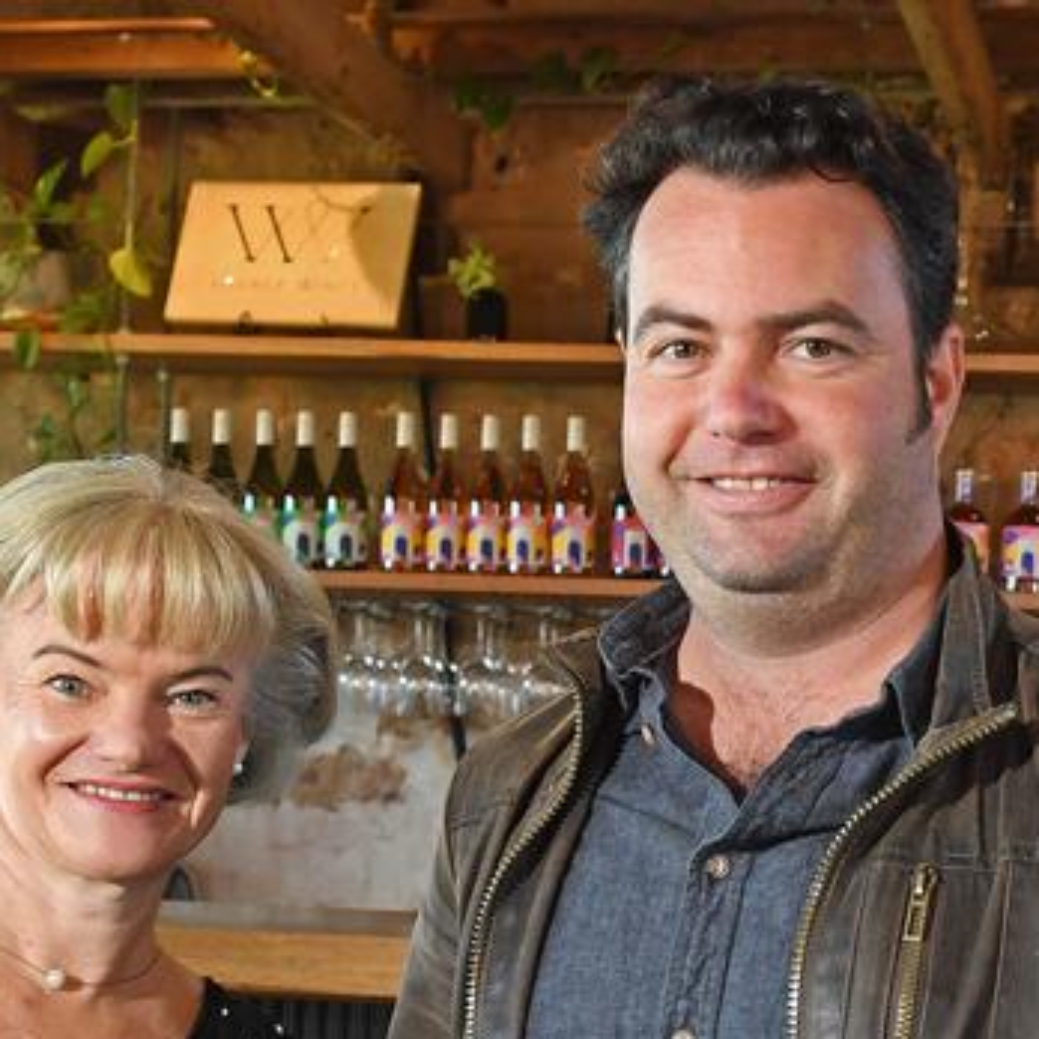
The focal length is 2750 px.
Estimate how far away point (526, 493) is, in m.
5.074
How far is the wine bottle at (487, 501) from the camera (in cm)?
507.0
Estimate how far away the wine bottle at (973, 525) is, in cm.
502.3
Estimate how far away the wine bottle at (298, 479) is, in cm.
533.8
